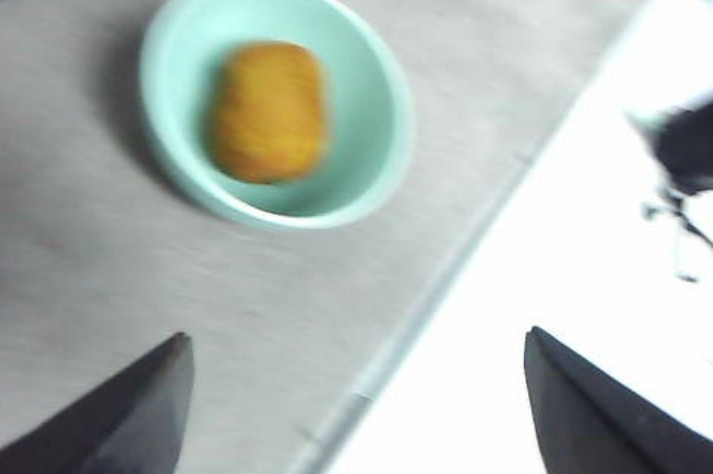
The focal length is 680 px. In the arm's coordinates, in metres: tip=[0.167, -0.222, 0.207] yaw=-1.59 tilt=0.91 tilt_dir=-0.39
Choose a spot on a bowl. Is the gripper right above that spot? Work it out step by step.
Bowl: at (365, 125)
Where the gripper would land: (163, 452)
Error right in the picture ~ 0.071 m
Error up in the picture ~ 0.150 m
Picture right, in the arm's axes = (cos(yaw), sin(yaw)) = (cos(-1.59), sin(-1.59)) = (-0.019, -1.000)
Picture up, in the arm's axes = (-sin(yaw), cos(yaw)) = (1.000, -0.019)
Move = error right * picture right + error up * picture up = 0.071 * (-0.019, -1.000) + 0.150 * (1.000, -0.019) = (0.149, -0.074) m
New position = tip + move = (0.167, -0.222) + (0.149, -0.074) = (0.316, -0.296) m
Length of the move = sqrt(0.149**2 + (-0.074)**2) = 0.166 m
Lined up (within 0.02 m)? 0.166 >= 0.02, so no
